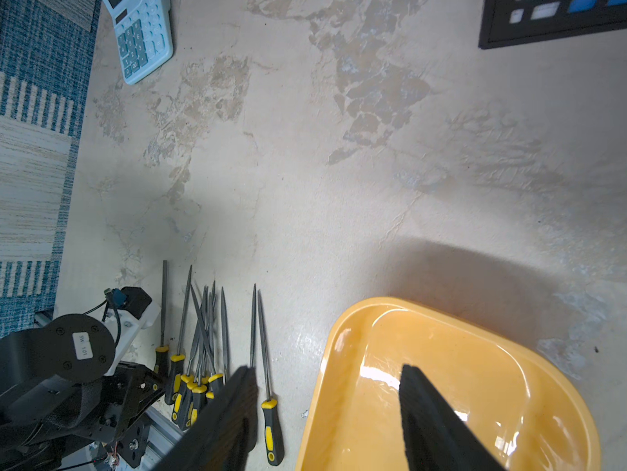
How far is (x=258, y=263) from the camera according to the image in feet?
1.08

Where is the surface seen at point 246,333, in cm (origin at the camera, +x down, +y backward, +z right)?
(11.3, -33.4, -8.2)

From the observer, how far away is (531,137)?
0.20 m

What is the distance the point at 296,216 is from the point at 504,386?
240mm

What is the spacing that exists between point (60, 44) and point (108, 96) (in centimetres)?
16.3

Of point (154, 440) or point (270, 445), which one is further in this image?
point (154, 440)

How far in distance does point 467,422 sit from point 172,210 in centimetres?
43.4

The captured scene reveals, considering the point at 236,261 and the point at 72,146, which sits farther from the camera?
the point at 72,146

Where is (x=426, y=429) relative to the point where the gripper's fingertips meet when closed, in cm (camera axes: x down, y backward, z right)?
(0.0, 2.4, 2.6)

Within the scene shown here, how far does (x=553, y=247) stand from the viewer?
195mm

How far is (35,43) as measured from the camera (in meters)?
0.52

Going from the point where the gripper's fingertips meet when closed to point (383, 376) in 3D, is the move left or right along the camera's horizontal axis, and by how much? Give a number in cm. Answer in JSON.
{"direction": "right", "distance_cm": 6.1}

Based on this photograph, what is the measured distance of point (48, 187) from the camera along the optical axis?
58.1 cm

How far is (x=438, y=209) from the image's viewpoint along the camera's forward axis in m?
0.24

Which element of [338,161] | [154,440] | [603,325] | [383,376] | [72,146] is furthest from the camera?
[72,146]

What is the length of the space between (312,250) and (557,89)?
0.25m

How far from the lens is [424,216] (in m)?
0.24

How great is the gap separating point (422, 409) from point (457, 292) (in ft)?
0.58

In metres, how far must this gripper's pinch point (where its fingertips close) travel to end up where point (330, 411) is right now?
0.17

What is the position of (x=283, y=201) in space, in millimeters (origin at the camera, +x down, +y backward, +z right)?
(-38, -316, -35)

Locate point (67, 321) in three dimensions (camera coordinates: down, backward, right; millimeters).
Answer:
(61, -213, -188)

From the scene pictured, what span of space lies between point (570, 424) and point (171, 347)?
441 mm

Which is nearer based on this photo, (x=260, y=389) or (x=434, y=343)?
(x=434, y=343)

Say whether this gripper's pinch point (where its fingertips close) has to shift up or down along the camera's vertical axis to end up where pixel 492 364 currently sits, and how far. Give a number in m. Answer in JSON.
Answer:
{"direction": "down", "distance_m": 0.048}

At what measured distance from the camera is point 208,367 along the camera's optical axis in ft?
1.17

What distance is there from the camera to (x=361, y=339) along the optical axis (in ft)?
0.83

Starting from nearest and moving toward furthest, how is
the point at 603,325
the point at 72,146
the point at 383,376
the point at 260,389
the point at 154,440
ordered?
the point at 603,325, the point at 383,376, the point at 260,389, the point at 154,440, the point at 72,146
